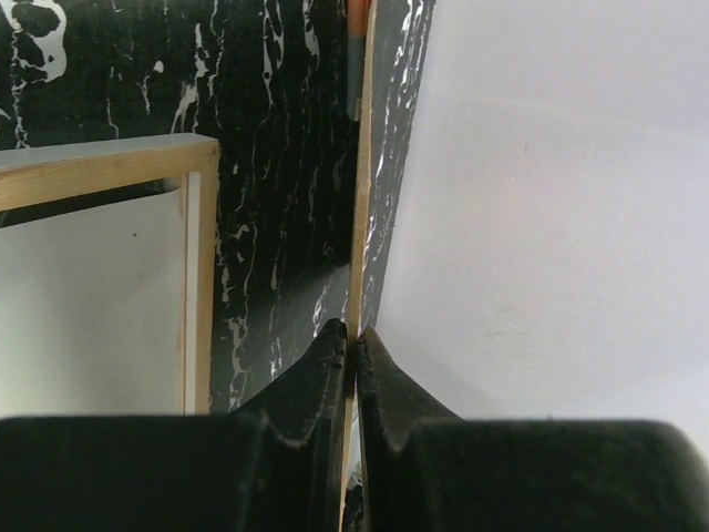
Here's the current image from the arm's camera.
**Compared with the point at <475, 124>, is the point at <497, 401> closer to the camera? (yes/no)**
No

**What's the camera depth reading for the point at <622, 106>?**
I'd say 60.9 cm.

**What's the z-distance of the point at <249, 283> from the camera?**
About 37.6 cm from the camera.

**Tell me the distance from the viewpoint to the point at <592, 119>.**
Around 62.7 cm.

**how far away is the point at <336, 257> from the camera in this shot**
About 53.7 cm from the camera.

**does the point at <577, 118> exceed 50 cm in distance from the camera
(yes/no)**
Yes

**Estimate the true distance between the point at <249, 283> and the point at <577, 118>.**
About 50.5 cm apart.

**Estimate the true distance between the point at <497, 401> and the point at <336, 257>.**
They're about 46.4 cm apart.

